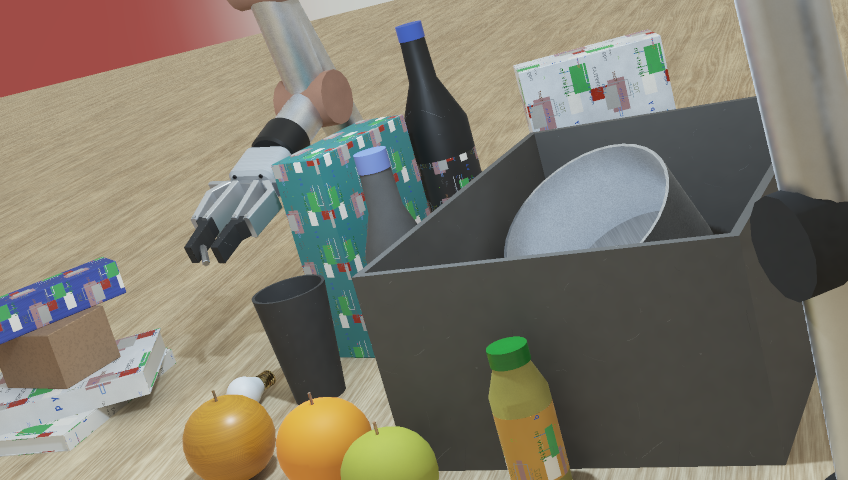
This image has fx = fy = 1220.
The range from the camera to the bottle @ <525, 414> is 2.8 ft.
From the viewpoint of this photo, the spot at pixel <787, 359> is 2.9 ft away.
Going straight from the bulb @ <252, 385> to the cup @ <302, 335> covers 0.3 ft.
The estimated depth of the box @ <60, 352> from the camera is 4.2 ft.
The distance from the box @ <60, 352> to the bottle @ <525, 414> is 2.0 ft.
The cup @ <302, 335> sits 3.8 ft from the camera.
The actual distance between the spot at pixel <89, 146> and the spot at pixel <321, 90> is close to 7.6 ft.
